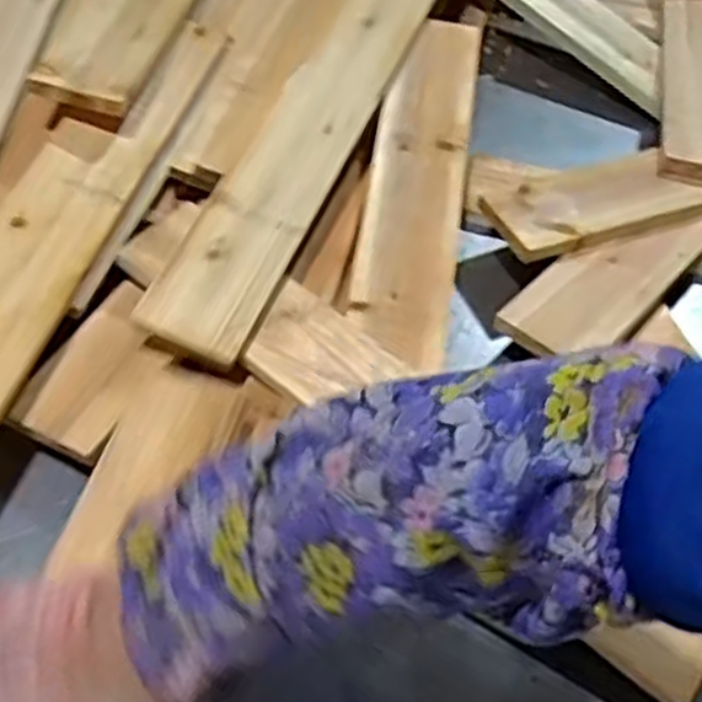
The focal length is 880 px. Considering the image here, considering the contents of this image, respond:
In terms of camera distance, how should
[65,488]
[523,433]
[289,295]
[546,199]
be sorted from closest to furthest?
[523,433] < [65,488] < [289,295] < [546,199]

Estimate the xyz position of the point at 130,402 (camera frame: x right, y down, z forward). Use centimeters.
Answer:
(-15.0, 3.5, 59.6)

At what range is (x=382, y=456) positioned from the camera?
352 millimetres

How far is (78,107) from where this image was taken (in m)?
0.691

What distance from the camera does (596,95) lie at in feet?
2.930

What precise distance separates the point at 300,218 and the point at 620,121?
1.297 feet

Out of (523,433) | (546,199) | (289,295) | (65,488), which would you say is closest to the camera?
(523,433)

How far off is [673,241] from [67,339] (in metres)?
0.487

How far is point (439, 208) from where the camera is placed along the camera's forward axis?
0.750 meters

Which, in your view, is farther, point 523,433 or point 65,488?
point 65,488

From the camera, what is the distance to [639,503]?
0.908 feet

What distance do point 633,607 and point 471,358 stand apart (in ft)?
1.349

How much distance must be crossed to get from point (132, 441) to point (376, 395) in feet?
0.776

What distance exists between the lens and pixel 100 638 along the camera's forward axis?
17.34 inches

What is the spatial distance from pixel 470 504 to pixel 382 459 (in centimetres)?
4.8

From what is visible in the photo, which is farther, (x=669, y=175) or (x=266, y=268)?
(x=669, y=175)

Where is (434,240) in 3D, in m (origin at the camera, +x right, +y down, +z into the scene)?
(0.069, -0.092, 0.733)

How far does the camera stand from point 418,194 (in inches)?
29.45

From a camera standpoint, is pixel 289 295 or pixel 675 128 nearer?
pixel 289 295

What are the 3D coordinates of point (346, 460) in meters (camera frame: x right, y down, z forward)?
(-0.002, 0.046, 0.366)

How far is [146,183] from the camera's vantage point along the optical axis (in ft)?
2.285

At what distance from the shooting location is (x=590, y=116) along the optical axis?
893 millimetres

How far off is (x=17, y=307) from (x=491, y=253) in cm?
39.5
